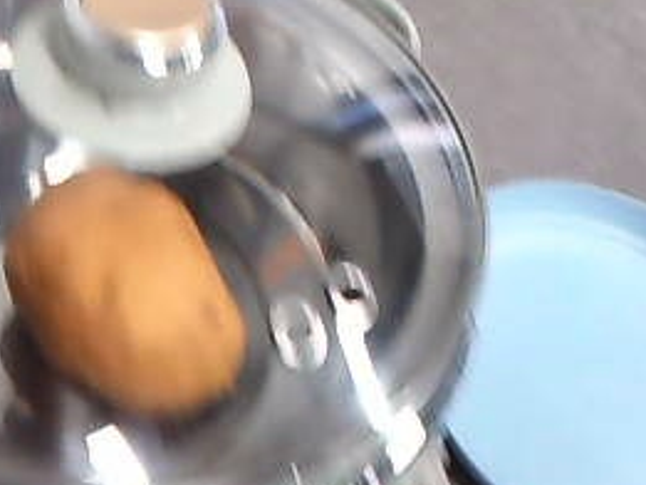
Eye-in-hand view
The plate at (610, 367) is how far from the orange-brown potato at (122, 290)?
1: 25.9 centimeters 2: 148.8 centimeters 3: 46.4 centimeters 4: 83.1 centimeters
1
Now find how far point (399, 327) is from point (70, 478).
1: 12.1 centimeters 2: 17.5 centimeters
1
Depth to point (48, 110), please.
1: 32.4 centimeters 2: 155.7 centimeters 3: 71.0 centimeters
1
